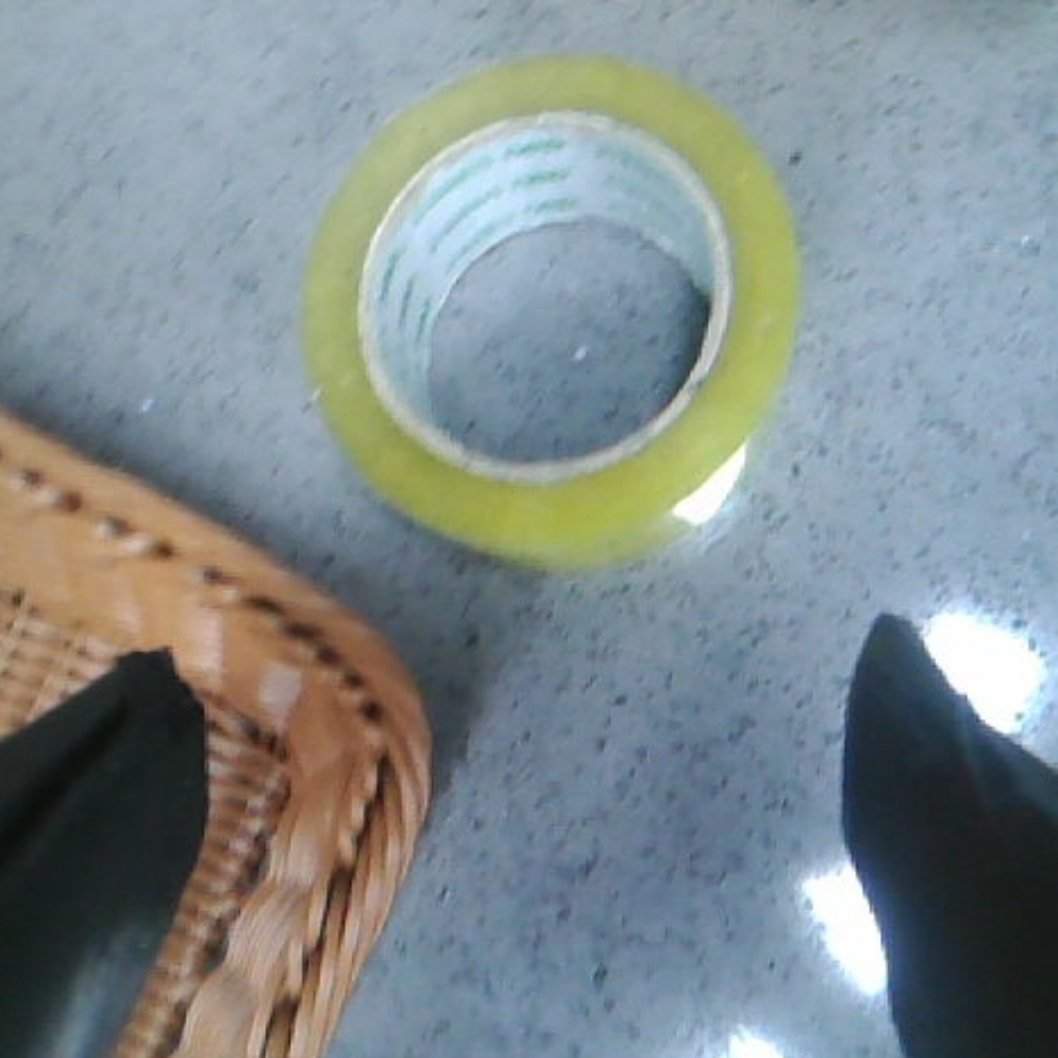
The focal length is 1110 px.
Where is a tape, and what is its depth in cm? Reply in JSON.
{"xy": [527, 146], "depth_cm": 25.8}
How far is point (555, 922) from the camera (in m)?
0.263
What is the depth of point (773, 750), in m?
0.262
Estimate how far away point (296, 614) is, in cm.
21.8
